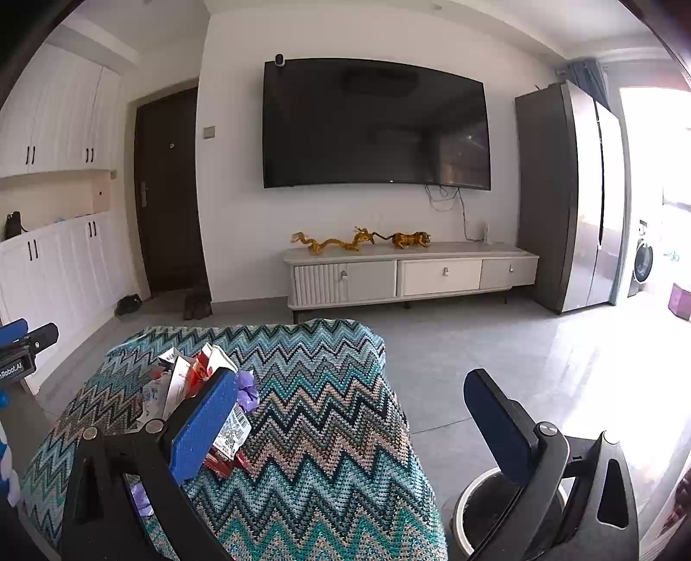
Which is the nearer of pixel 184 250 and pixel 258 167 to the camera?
pixel 258 167

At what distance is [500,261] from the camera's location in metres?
1.63

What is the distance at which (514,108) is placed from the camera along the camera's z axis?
1518 millimetres

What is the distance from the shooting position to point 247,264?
1684 millimetres

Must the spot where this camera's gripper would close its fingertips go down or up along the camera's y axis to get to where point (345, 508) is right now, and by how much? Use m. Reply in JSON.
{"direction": "down", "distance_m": 0.182}

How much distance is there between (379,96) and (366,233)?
37.07 inches

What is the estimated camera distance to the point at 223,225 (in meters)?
1.58

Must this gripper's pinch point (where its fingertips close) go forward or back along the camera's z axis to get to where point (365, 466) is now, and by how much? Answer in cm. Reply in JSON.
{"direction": "forward", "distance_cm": 12.9}

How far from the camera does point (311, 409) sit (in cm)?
35.1

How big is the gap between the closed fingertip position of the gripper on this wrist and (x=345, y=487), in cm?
20.0

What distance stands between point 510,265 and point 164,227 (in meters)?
2.98

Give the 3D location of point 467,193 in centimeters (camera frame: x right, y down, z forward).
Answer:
(86.1, -73.7, 173.3)

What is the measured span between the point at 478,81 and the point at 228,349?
2294 millimetres

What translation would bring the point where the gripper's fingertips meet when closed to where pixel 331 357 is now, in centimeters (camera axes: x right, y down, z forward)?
(-3.4, 8.0, 34.2)

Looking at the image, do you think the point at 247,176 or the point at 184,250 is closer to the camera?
the point at 247,176

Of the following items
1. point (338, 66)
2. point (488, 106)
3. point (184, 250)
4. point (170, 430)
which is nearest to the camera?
point (170, 430)

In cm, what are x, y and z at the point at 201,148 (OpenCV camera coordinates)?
(-99.6, -97.5, 139.0)

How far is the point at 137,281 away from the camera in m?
2.05

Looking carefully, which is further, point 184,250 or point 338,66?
point 184,250

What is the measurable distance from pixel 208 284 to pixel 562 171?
2.69 metres

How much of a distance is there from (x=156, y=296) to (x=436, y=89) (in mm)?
3032

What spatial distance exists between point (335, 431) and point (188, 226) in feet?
7.94

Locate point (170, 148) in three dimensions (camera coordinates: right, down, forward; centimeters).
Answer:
(-168.0, -136.0, 180.3)

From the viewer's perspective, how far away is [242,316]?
164.2cm

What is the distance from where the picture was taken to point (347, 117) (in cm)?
140.3

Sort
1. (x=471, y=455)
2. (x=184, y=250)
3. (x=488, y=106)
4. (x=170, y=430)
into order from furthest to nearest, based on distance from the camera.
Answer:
(x=184, y=250) → (x=488, y=106) → (x=471, y=455) → (x=170, y=430)

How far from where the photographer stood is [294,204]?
5.181 feet
